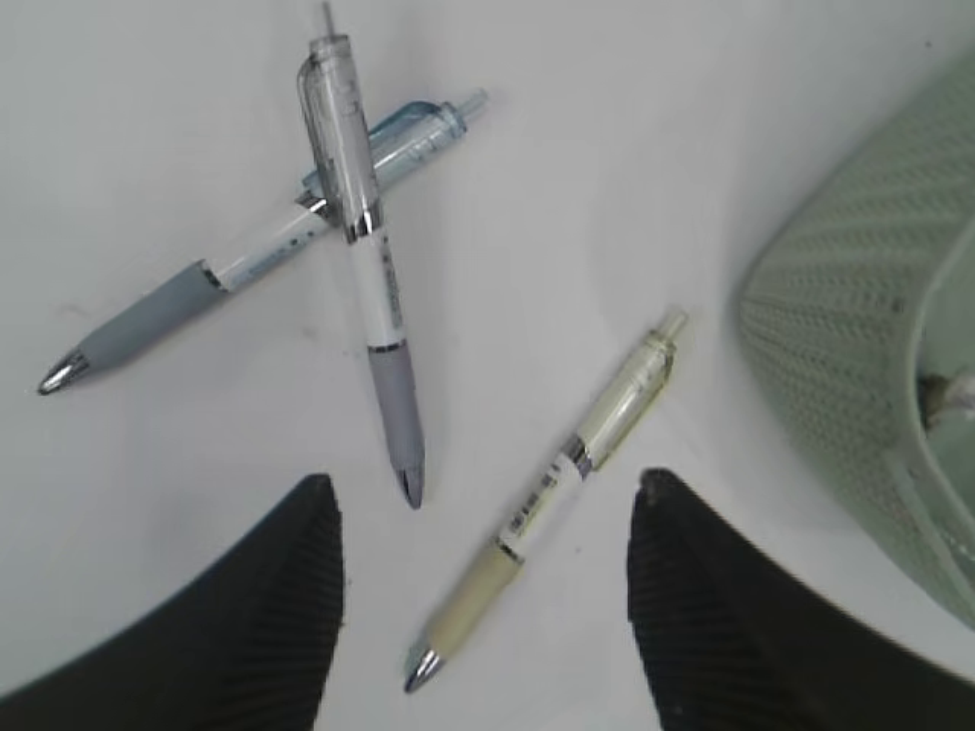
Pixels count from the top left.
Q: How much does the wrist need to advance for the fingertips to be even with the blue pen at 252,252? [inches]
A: 4.2 in
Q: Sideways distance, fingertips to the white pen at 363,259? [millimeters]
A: Left by 32 mm
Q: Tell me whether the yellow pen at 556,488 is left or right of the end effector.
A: Right
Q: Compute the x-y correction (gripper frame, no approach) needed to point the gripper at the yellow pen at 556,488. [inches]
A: Right by 1.0 in and down by 2.8 in
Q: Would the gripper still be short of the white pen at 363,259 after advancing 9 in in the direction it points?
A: No
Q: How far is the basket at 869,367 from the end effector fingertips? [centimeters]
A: 10.7 cm
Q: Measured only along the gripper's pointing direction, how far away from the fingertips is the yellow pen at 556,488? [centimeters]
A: 9.9 cm
